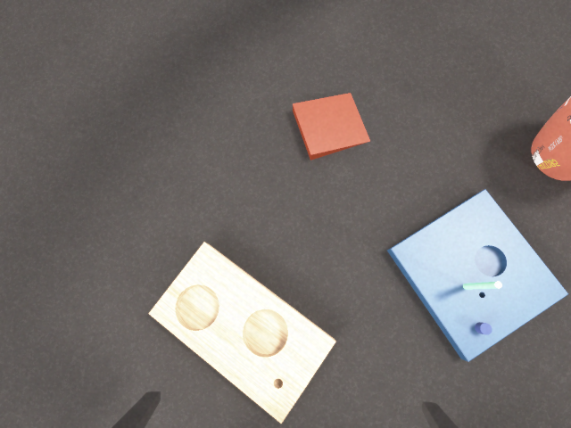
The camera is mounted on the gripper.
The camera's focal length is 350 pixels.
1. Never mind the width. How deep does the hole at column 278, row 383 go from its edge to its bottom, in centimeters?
0.9
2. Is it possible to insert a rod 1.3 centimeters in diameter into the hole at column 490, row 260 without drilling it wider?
yes
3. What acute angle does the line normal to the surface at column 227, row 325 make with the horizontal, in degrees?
90
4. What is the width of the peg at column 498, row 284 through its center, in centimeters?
0.4
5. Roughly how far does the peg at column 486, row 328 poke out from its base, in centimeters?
0.8
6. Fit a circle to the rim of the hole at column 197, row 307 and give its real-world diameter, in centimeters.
3.2
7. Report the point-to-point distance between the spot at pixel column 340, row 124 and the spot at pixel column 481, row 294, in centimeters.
16.9
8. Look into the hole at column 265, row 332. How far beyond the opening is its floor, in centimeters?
1.2
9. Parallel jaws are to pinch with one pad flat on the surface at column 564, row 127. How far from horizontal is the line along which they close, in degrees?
6
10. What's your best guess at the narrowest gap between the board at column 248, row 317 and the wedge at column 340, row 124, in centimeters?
10.5
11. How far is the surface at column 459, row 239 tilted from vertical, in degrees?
90
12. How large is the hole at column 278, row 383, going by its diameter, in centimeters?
0.6
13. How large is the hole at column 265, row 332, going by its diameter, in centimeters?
3.2
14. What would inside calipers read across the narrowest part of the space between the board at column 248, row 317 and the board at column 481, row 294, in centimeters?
7.0
